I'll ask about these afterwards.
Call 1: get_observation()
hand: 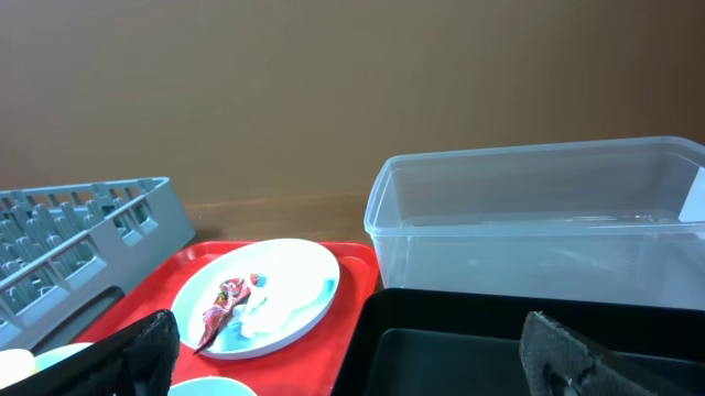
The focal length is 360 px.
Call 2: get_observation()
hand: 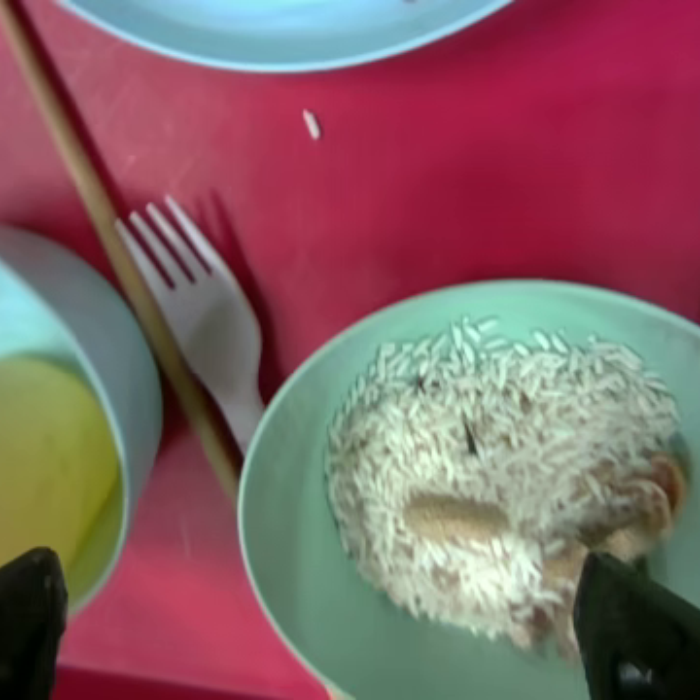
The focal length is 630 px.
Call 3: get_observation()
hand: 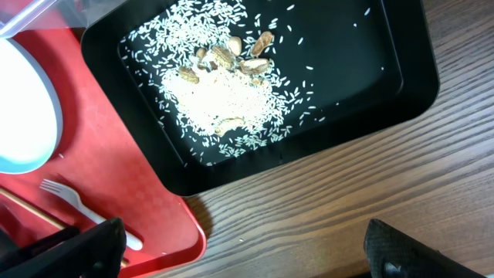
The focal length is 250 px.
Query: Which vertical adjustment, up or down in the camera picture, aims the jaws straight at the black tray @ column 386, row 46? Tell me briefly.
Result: Needs to go up.
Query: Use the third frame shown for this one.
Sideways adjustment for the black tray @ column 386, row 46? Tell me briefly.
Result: Around 12.7 cm to the right.
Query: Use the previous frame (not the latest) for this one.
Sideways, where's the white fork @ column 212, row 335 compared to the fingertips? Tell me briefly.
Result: 3.0 cm to the left or so.
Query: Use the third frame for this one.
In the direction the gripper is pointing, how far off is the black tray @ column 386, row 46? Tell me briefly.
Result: The black tray @ column 386, row 46 is 16.7 cm ahead.
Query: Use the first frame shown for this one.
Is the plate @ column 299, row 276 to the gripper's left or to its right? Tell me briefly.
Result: For the plate @ column 299, row 276, it's left.
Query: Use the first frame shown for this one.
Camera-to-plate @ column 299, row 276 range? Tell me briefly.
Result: I'd say 42.0 cm.
